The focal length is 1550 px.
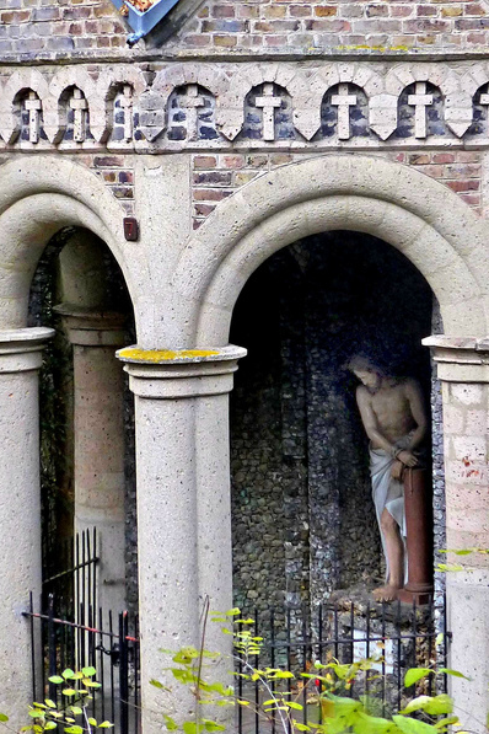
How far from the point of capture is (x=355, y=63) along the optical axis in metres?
7.72

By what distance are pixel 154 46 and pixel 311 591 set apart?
4.56 metres

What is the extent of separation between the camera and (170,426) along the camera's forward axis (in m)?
7.99

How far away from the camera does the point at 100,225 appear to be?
8228 millimetres

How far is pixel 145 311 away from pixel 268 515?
132 inches

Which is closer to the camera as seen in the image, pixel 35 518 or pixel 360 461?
pixel 35 518

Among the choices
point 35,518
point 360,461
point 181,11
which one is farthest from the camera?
point 360,461

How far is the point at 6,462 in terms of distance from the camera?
884 cm

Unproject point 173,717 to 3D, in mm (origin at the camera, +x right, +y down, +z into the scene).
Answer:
(-359, 1783, 8019)

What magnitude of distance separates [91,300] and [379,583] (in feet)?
9.04

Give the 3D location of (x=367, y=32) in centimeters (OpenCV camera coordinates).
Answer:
(62, -168, 771)

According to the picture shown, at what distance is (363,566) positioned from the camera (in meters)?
10.8

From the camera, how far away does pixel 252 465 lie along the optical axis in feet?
36.1

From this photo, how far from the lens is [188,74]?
773 cm

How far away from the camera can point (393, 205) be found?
26.1 ft

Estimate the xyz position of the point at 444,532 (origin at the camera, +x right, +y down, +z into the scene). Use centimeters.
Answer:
(111, 92, 869)

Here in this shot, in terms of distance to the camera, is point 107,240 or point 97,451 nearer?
point 107,240

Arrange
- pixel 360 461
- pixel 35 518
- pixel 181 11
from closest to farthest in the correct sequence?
pixel 181 11 → pixel 35 518 → pixel 360 461

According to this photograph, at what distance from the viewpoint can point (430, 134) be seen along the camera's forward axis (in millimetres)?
7830

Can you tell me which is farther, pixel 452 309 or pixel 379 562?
pixel 379 562

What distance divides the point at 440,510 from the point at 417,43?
262 centimetres

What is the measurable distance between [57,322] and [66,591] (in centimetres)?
219

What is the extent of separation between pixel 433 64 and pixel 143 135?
4.93ft
